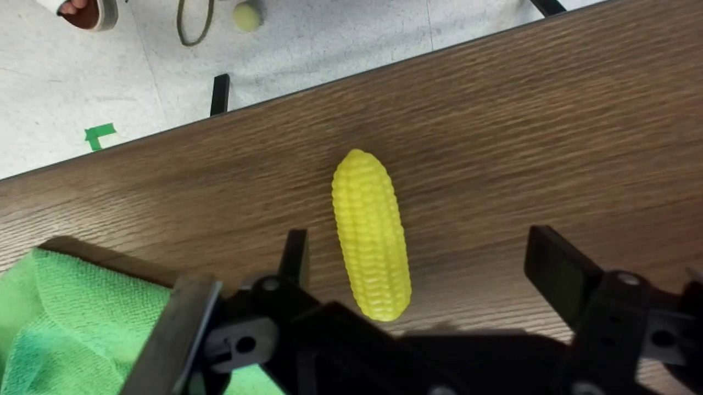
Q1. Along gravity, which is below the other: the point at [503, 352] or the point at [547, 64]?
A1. The point at [547, 64].

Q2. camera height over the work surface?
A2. 8.1 inches.

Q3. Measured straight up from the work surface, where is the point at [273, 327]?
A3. 4.8 inches.

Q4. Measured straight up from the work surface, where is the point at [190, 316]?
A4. 5.0 inches.

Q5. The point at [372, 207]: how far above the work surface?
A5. 1.4 inches.

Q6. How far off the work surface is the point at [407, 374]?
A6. 5.8 inches.

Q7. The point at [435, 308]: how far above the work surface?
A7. 0.0 inches.

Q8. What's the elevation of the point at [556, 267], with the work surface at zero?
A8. 3.3 inches.

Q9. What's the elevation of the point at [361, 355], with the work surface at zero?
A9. 5.6 inches.

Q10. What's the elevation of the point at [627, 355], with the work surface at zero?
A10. 5.6 inches.

